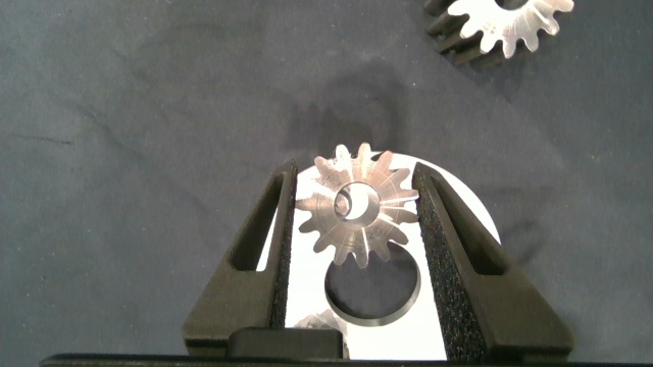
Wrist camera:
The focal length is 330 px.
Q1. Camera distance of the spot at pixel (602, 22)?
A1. I'd say 6.3 in.

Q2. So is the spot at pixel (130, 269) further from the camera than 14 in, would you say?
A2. No

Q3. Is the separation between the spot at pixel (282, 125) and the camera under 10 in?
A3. Yes

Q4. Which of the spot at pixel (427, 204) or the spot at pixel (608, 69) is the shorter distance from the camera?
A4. The spot at pixel (427, 204) is closest.

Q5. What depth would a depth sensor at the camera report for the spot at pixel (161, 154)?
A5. 6.5 in from the camera.

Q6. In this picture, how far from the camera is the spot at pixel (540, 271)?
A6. Approximately 7.2 in.

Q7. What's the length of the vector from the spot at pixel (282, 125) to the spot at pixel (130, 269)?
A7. My estimate is 4.5 in.

